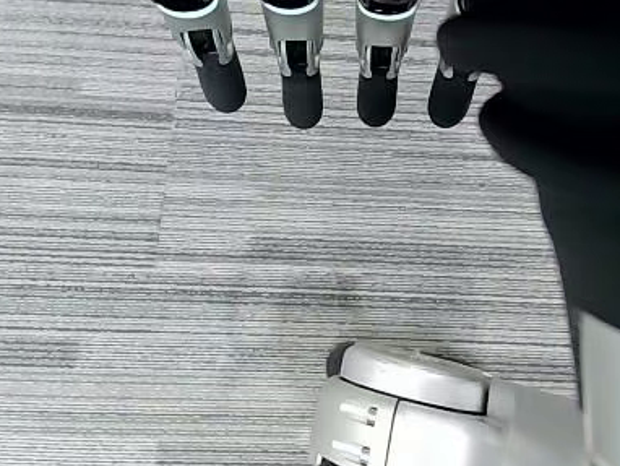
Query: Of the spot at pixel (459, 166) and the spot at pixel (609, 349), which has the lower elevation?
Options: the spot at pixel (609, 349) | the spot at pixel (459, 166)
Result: the spot at pixel (459, 166)
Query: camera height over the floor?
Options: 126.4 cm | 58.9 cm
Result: 58.9 cm
